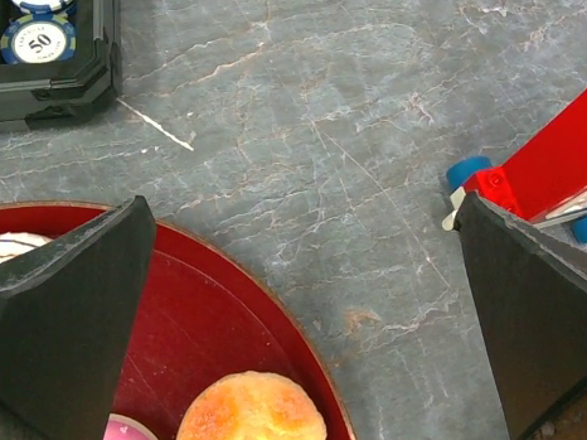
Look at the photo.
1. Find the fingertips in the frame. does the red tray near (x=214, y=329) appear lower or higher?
Lower.
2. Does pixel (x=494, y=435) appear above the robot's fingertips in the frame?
No.
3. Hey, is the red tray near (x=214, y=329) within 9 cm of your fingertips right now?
No.
